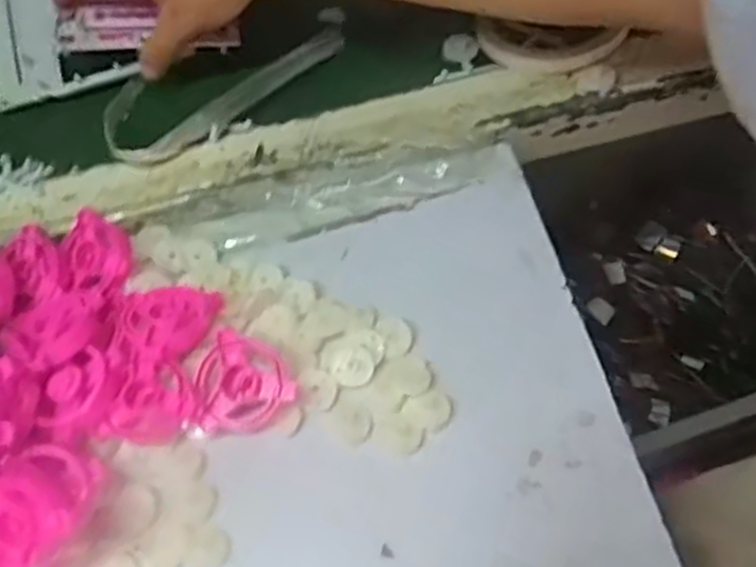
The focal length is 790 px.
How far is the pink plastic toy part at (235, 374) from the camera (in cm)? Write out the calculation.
Endpoints: (191, 383), (297, 384)
Actual size ≈ 5.6 cm
Apparent size = √((297 - 191)² + (384 - 383)²) = 106 px
Depth = focal length · actual size / apparent size = 790 · 5.6 / 106 = 41.7 cm
